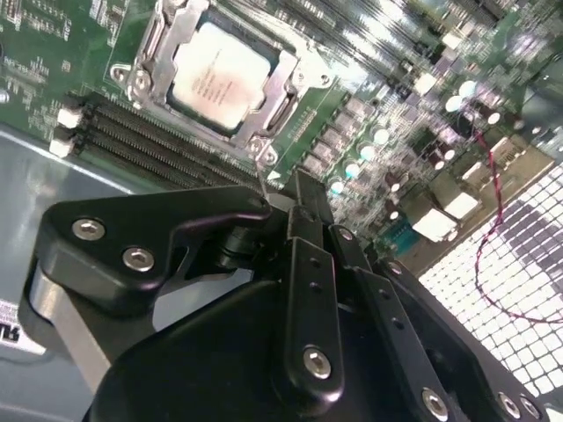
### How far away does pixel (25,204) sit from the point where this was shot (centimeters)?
Around 17.6 centimeters

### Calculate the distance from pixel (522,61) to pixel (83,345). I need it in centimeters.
Around 23.0 centimeters

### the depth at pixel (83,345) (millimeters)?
Around 65 millimeters

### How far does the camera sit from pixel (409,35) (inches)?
Around 6.8 inches

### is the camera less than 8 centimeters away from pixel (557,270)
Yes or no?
No

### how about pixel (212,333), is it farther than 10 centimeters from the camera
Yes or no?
No

